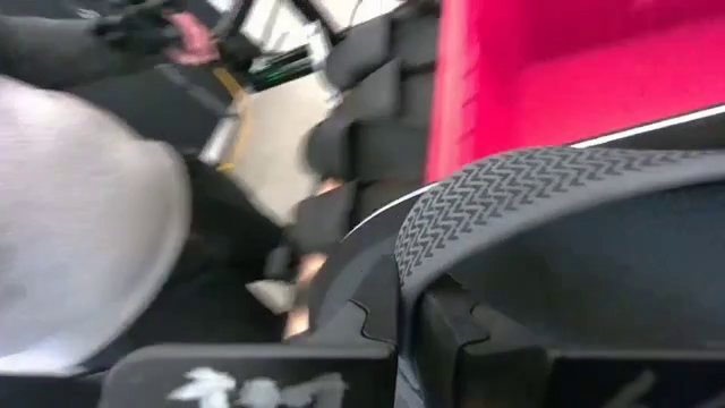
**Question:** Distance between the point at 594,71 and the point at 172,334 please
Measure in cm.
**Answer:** They're about 76.4 cm apart.

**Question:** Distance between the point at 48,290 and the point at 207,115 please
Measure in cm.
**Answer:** They're about 222.9 cm apart.

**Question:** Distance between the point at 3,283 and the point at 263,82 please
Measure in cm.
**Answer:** They're about 58.8 cm apart.

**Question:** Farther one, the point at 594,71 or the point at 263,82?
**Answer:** The point at 263,82.

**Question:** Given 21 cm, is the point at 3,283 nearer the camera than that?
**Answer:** nope

